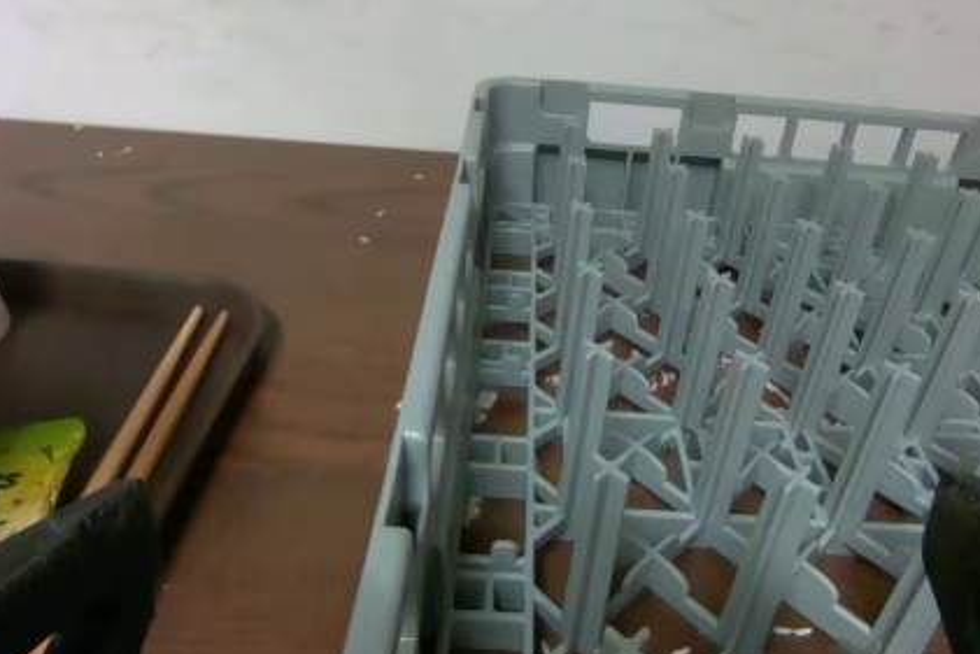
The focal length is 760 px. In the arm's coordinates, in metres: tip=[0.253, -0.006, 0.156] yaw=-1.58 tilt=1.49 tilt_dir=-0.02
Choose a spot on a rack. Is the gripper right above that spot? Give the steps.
Rack: pixel (783, 429)
Spot straight below the gripper: below the image
Gap right in the image: about 0.120 m
Gap up in the image: about 0.202 m
Image right, in the arm's axes = (cos(yaw), sin(yaw)) = (cos(-1.58), sin(-1.58)) = (-0.009, -1.000)
Image up, in the arm's axes = (-sin(yaw), cos(yaw)) = (1.000, -0.009)
Move = gap right * image right + gap up * image up = 0.120 * (-0.009, -1.000) + 0.202 * (1.000, -0.009) = (0.201, -0.122) m
Target = tip + move = (0.253, -0.006) + (0.201, -0.122) = (0.454, -0.128) m
Length of the move = sqrt(0.201^2 + (-0.122)^2) = 0.235 m
Lined up (within 0.02 m)? 0.235 >= 0.02, so no
